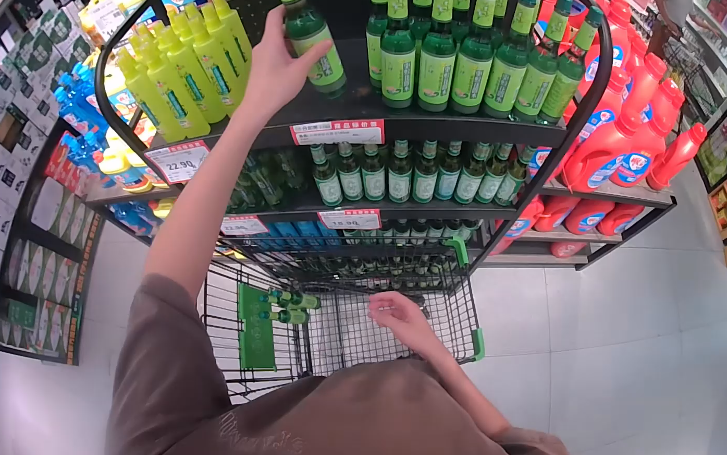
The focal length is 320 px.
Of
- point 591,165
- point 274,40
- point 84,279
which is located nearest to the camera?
point 274,40

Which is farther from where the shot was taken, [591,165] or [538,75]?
[591,165]

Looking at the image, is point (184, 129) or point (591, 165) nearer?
point (184, 129)

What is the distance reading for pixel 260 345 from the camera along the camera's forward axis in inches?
34.88

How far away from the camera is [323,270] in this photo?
1146mm

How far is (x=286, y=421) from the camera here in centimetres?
28.0

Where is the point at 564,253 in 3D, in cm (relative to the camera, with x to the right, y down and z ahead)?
(95.9, 10.5, 131.8)

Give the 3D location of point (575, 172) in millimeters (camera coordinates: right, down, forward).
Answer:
(574, -161, 731)

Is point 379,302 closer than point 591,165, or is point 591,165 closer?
point 379,302

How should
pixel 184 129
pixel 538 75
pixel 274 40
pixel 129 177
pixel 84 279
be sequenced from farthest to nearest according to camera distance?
pixel 84 279 → pixel 129 177 → pixel 184 129 → pixel 538 75 → pixel 274 40

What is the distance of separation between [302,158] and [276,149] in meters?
0.098

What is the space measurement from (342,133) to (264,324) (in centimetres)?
68.7

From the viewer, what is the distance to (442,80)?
0.418 meters

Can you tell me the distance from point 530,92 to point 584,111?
0.097m

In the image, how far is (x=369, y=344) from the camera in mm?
1063

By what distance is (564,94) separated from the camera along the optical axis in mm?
394

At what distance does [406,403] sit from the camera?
337 mm

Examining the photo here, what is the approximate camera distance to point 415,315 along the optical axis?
1.611 feet

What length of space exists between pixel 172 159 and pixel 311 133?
0.919 feet

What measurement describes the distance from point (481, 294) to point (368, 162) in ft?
3.896

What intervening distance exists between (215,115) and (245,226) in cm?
35.3

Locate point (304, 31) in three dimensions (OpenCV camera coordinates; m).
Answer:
(-0.070, -0.238, 0.331)

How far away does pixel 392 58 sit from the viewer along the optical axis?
399 millimetres
